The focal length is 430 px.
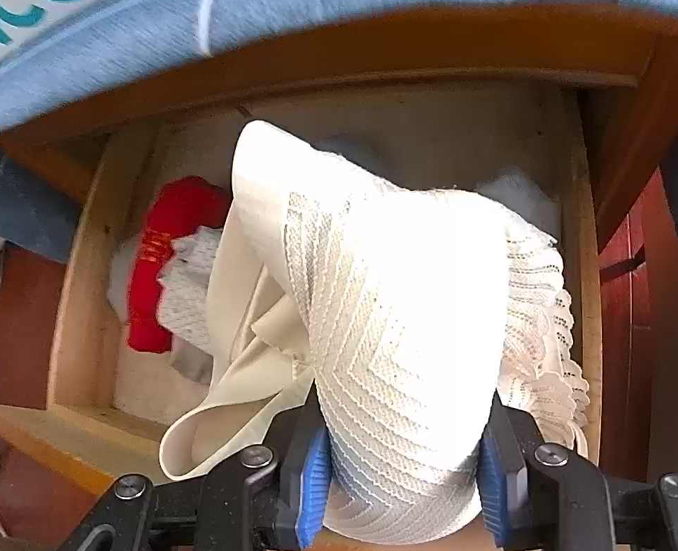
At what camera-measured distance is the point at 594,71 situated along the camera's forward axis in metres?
0.129

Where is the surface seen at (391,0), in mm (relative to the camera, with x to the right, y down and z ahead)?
(8, -51, 67)

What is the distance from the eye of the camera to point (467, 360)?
0.268 ft

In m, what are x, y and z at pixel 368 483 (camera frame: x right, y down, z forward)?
(0.005, 0.047, 0.088)

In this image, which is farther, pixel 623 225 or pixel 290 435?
pixel 623 225

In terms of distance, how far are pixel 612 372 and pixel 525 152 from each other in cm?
33.6

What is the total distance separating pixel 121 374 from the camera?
332 mm

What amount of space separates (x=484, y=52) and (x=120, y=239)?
1.065 feet

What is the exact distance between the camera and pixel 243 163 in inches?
3.97

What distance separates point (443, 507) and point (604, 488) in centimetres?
4.1

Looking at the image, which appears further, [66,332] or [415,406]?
[66,332]

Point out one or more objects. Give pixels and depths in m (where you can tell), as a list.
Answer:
- lace edging (546,335)
- open wooden drawer (588,237): 0.184 m

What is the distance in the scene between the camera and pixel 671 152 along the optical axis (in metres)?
0.170

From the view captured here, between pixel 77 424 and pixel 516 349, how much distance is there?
11.55 inches

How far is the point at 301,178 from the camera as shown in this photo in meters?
0.097

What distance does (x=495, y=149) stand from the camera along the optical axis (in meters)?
0.277

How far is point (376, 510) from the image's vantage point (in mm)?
91

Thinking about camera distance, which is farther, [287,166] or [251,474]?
[287,166]
